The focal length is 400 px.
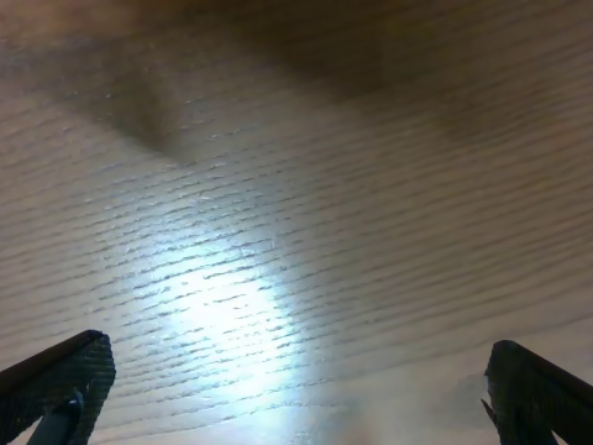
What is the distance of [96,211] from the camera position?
14.8 centimetres

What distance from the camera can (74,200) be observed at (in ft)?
0.48

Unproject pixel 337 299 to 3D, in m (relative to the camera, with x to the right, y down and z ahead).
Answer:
(0.018, 0.033, 0.171)

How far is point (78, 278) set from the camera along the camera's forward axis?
6.15 inches

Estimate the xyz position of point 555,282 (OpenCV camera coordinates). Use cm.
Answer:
(11.6, 2.7, 17.9)

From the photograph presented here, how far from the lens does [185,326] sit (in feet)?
0.55

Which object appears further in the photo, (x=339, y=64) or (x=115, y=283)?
(x=115, y=283)

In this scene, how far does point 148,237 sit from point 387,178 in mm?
94

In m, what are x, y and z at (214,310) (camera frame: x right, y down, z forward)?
(-0.034, 0.037, 0.167)

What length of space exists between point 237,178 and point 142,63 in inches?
1.95

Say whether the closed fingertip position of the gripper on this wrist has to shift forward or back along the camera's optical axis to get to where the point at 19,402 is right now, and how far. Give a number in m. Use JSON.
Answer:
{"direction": "back", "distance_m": 0.027}

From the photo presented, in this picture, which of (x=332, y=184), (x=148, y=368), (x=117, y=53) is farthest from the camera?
(x=148, y=368)

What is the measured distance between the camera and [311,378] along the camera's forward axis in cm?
18.5

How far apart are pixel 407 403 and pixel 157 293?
130mm

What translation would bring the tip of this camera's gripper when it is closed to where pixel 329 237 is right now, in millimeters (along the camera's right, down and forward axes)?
(13, -28, 66)

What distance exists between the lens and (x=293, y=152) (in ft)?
0.48

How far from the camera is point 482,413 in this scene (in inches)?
7.99

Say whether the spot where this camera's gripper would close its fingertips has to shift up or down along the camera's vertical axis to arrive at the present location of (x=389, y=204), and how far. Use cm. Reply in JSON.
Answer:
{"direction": "up", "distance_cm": 4.2}

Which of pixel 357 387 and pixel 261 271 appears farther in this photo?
pixel 357 387

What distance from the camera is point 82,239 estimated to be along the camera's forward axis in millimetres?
151

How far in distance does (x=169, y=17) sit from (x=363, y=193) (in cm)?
9.0

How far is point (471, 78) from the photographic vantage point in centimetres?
14.4

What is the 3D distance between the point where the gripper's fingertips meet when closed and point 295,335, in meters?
0.08

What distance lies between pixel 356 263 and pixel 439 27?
3.63 inches

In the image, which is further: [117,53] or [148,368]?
[148,368]

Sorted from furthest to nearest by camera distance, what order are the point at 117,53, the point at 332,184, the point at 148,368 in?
1. the point at 148,368
2. the point at 332,184
3. the point at 117,53

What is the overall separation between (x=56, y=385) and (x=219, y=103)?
3.83 inches
